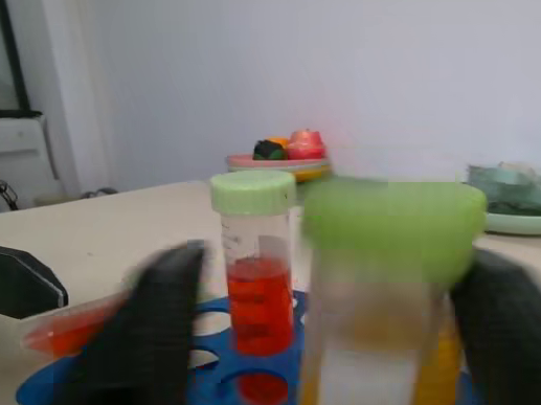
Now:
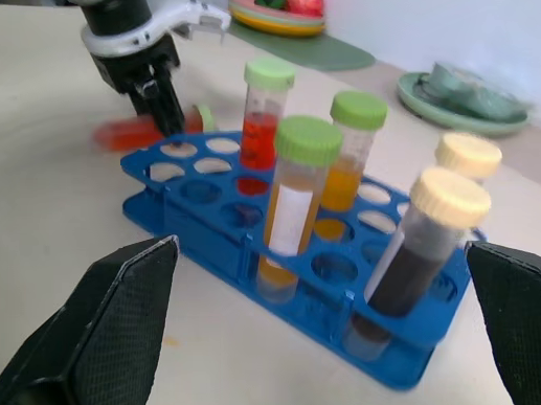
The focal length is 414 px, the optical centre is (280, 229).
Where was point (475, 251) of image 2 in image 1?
on the gripper
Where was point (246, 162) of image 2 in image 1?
[244, 347]
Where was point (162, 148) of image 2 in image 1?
hidden
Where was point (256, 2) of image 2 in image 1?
[255, 158]
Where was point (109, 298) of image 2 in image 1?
on the gripper
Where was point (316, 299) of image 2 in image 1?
out of view
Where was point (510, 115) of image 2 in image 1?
out of view
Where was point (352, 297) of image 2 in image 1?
out of view
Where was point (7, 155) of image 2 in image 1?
out of view
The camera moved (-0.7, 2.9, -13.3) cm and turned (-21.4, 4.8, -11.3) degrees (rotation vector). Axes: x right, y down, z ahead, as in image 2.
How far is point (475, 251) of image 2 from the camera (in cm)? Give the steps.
Same point in image 1: it moves with the camera, so can't triangulate
Depth ≈ 9.6 cm
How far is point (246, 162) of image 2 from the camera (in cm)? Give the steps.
Same point in image 1: (244, 347)
Lens distortion: small
With the camera's turn undone = (244, 347) rotated by (21.4, -4.8, 11.3) degrees = (203, 178)
Shift in x = 203 - 246 = -43 px
Pixels from centre = 203 - 280 = -77 px
Depth = (focal length * move right - pixels from centre * move ahead) / shift = (414 * (-0.7) - (-77) * (-13.3)) / (-43) = (-289.8 - 1024.1) / (-43) = -1313.9 / (-43) = 30.6 cm
